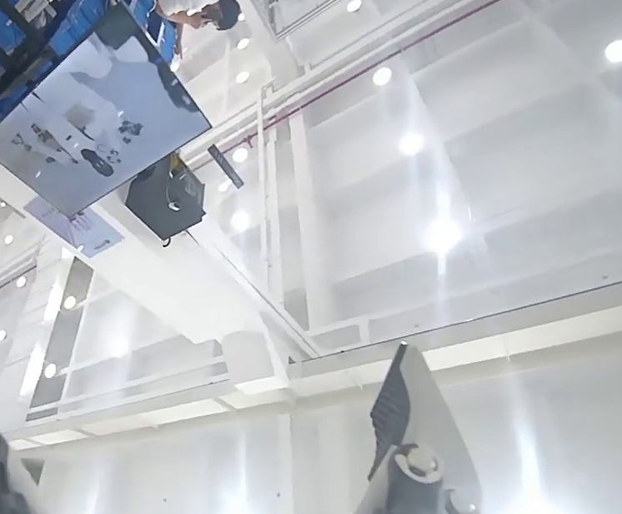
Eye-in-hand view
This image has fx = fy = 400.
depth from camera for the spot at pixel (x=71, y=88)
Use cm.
229
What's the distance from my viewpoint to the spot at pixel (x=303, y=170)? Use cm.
699
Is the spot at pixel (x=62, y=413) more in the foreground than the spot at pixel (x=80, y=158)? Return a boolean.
False
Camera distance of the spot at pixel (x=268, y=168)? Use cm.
705
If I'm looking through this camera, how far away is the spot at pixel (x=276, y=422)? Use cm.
688
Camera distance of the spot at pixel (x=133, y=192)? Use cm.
377
